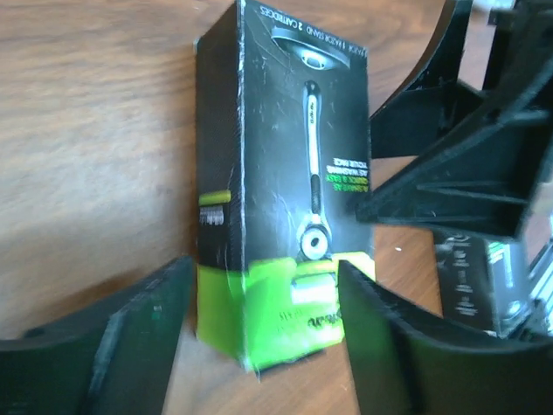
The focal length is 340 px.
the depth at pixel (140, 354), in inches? Around 3.7 inches.
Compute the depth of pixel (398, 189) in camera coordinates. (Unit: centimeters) Around 17.6 centimeters.
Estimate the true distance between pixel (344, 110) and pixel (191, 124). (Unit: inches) Around 3.6 inches.
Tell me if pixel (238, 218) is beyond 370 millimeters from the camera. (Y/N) N.
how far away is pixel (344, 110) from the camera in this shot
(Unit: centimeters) Around 20.6 centimeters.
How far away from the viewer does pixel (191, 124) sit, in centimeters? Around 20.5 centimeters.
